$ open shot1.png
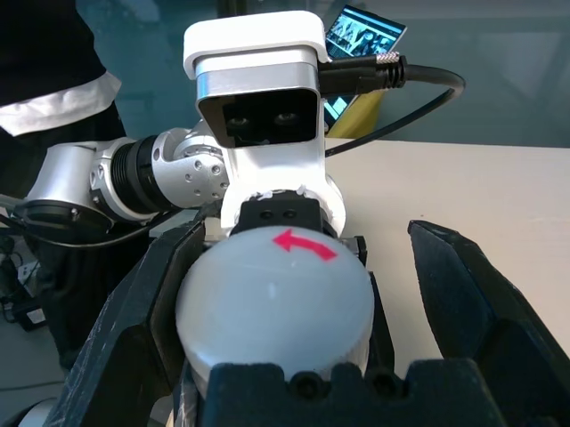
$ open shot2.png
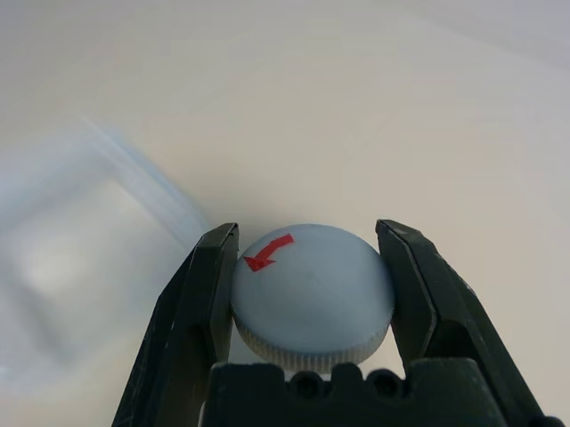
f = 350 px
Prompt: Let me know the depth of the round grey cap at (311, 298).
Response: about 0.100 m

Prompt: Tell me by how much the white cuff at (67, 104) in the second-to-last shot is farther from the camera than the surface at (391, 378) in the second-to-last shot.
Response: about 0.581 m

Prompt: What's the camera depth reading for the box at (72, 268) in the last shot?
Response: about 0.195 m

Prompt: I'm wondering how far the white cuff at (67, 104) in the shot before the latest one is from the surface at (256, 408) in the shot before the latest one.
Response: about 0.739 m

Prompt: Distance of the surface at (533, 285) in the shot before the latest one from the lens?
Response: about 0.360 m

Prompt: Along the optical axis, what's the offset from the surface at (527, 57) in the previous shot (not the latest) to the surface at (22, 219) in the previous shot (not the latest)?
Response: about -0.754 m

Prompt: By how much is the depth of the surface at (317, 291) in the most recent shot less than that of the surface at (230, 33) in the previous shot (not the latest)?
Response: 0.036 m

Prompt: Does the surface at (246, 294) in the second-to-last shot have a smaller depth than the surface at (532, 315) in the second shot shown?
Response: yes

